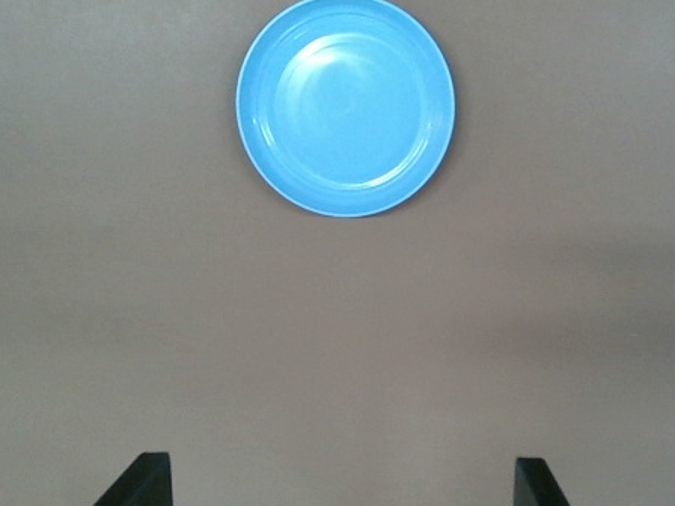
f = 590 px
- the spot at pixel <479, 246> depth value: 0.57 metres
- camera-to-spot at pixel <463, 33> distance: 0.52 metres
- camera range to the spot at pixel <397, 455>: 0.64 metres
